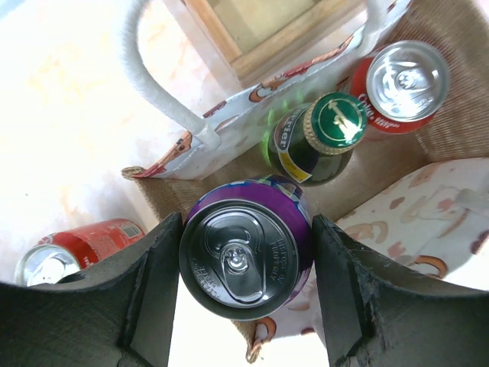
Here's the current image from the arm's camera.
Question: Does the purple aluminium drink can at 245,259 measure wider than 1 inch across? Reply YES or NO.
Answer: YES.

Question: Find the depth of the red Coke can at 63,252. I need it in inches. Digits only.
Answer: 8.7

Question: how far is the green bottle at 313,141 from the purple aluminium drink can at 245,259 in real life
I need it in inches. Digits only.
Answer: 2.4

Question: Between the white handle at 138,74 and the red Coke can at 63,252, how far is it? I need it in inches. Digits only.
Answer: 6.6

